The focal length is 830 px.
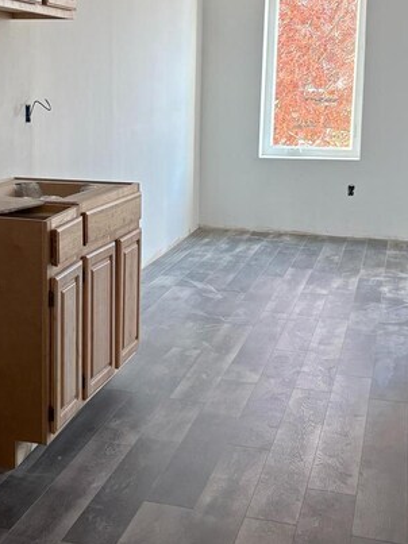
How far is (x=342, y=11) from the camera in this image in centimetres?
714

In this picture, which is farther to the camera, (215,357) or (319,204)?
(319,204)

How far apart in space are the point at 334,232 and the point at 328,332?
290cm

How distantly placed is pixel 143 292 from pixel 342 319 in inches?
50.7

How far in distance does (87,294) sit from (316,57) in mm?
4711

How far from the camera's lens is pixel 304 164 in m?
7.49

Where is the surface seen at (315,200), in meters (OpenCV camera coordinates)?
(0.99, -0.65, 7.55)

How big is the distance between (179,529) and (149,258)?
3751 millimetres

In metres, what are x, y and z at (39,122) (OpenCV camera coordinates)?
(-0.85, -0.78, 4.22)

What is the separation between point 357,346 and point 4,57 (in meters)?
2.38

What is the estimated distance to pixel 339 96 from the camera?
7308 millimetres

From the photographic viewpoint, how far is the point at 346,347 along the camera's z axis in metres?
4.56

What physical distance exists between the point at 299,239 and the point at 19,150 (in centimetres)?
383

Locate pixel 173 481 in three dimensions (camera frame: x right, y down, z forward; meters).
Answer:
(-0.11, 0.74, 3.02)

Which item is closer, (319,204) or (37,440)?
(37,440)

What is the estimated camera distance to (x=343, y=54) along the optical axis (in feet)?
23.7

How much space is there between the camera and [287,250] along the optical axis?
6954mm

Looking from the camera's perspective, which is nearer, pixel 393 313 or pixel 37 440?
pixel 37 440

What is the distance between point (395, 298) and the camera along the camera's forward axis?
556cm

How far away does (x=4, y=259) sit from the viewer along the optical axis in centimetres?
290

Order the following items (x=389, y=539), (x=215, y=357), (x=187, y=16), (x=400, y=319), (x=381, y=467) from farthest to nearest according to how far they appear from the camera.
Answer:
1. (x=187, y=16)
2. (x=400, y=319)
3. (x=215, y=357)
4. (x=381, y=467)
5. (x=389, y=539)

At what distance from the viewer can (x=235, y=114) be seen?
753cm

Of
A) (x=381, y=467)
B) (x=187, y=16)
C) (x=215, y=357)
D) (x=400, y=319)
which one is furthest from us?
(x=187, y=16)
